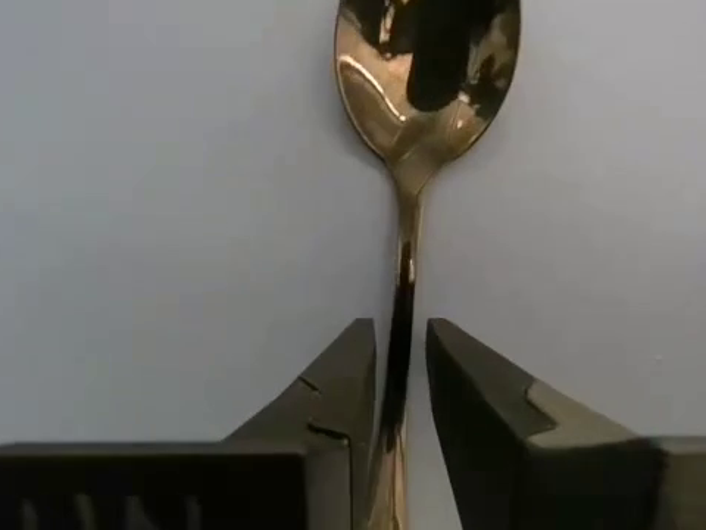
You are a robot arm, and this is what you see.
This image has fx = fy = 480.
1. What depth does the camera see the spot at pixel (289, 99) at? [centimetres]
11.1 centimetres
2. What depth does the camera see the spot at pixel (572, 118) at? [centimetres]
10.9 centimetres
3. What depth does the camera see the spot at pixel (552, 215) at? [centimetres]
11.0 centimetres
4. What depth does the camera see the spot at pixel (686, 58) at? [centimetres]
10.8 centimetres
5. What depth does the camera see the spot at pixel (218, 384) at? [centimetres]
11.2 centimetres
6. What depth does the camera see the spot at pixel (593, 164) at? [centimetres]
10.9 centimetres
